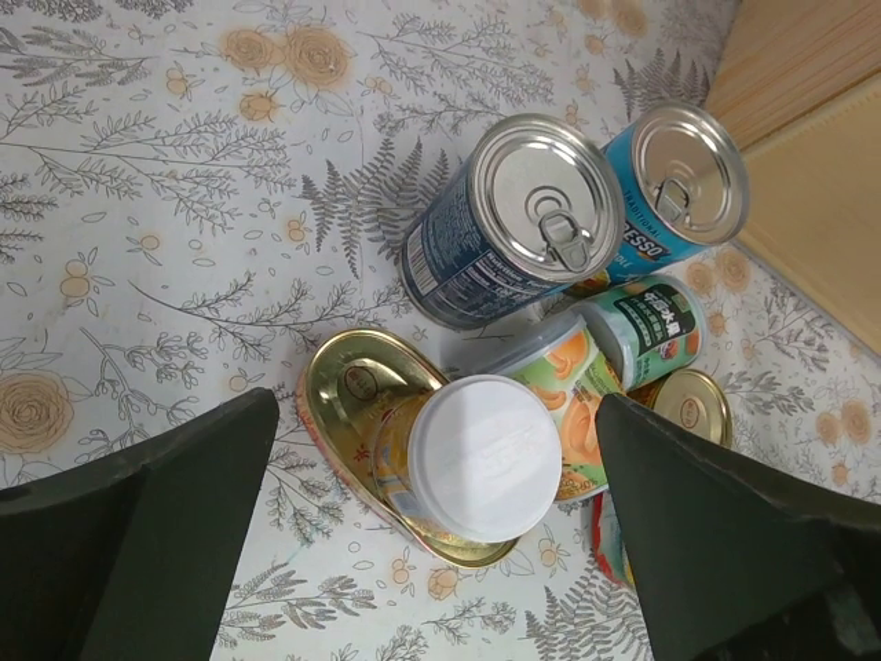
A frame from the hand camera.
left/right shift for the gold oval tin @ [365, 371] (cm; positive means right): -3.6
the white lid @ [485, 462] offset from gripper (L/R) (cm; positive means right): 2.0
